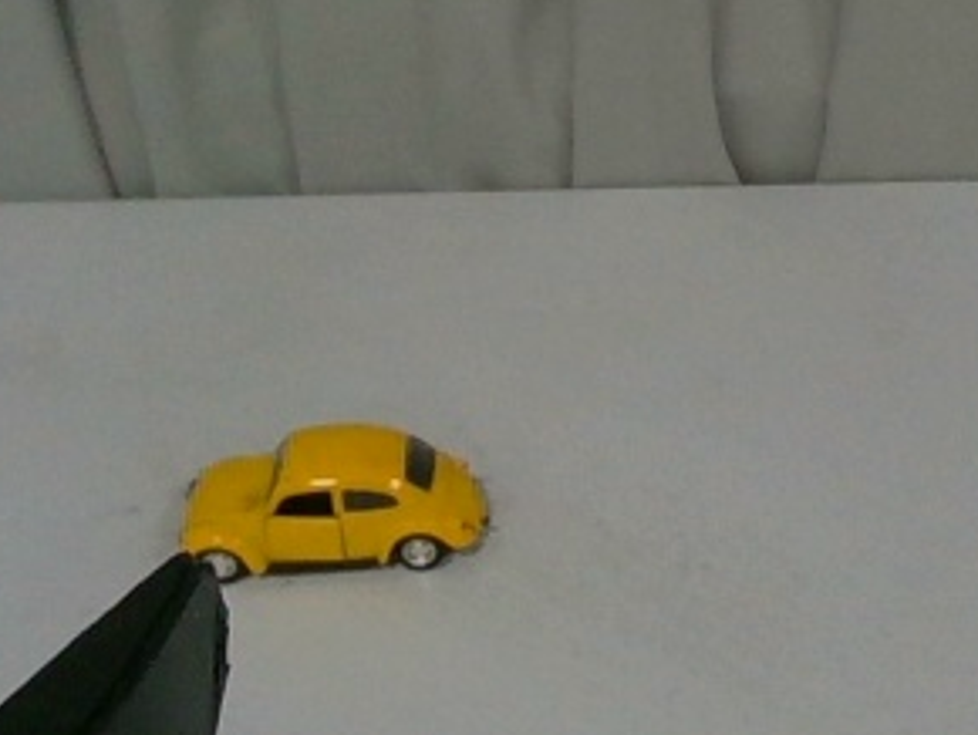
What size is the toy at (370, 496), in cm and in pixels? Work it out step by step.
Actual size ≈ 9.9 cm
Endpoints: (191, 509), (484, 489)
Apparent size = √((484 − 191)² + (509 − 489)²) = 294 px
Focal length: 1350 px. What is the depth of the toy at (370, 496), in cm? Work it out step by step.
Distance = focal length × actual size ÷ apparent size = 1350 × 9.9 ÷ 294 = 45.5 cm
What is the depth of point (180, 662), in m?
0.09
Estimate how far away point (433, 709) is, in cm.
41.8
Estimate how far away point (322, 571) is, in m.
0.47
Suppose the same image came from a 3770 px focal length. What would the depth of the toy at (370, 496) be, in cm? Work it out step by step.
Distance = focal length × actual size ÷ apparent size = 3770 × 9.9 ÷ 294 = 126.9 cm
